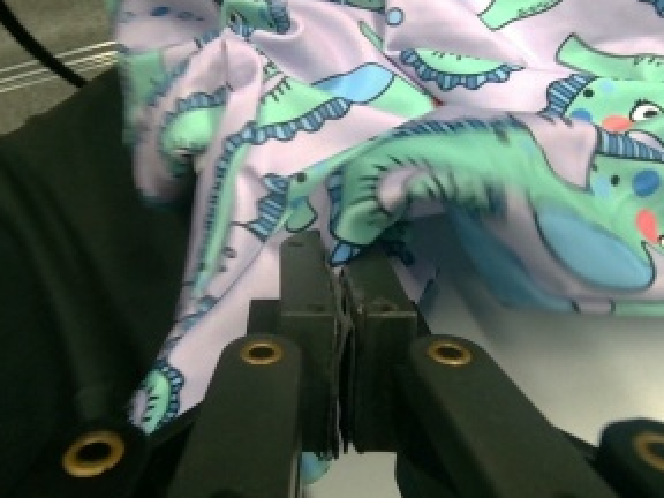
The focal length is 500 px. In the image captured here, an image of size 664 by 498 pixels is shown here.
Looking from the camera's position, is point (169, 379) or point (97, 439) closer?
point (97, 439)

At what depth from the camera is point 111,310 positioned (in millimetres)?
216

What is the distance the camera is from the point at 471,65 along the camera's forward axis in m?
0.168

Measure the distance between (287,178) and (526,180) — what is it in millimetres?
59

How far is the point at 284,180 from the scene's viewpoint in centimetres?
13.2

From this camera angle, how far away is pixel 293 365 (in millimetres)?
67

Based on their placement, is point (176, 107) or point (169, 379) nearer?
point (169, 379)

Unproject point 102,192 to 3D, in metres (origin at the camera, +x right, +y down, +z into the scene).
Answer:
(-0.121, -0.030, 0.253)

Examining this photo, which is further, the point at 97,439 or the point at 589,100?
the point at 589,100

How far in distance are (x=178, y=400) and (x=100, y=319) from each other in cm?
12.7

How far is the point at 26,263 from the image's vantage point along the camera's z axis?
21.6 cm

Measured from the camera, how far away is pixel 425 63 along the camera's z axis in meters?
0.169

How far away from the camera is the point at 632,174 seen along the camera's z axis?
121 mm

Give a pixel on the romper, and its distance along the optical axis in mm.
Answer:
[515, 157], 103 mm

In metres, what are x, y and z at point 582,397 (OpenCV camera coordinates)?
(0.070, 0.042, 0.149)

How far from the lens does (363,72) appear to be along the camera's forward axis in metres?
0.166

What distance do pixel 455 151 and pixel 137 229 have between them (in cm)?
18.2

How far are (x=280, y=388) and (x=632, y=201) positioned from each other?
0.338 ft
